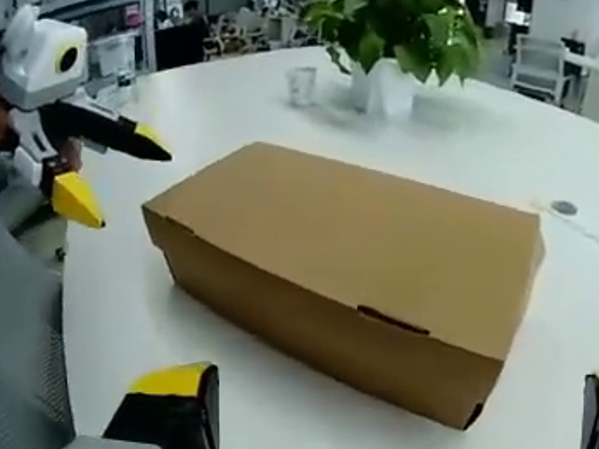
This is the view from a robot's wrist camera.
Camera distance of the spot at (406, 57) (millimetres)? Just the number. 595
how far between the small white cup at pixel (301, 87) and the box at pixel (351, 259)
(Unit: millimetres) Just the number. 676
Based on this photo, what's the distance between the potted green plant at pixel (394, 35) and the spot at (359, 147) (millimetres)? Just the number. 233
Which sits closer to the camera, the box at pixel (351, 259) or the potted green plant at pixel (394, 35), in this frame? box
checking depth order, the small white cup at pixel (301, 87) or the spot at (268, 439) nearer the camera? spot at (268, 439)
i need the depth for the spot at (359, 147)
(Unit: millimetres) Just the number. 602
